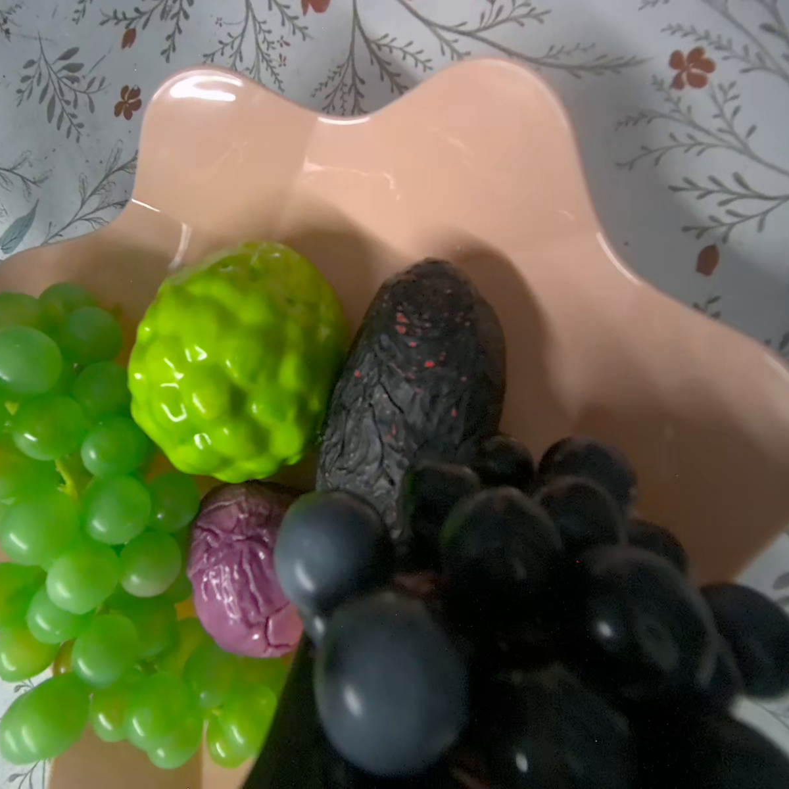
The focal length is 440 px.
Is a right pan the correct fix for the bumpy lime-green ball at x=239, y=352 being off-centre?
no
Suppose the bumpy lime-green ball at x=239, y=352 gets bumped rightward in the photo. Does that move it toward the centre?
yes
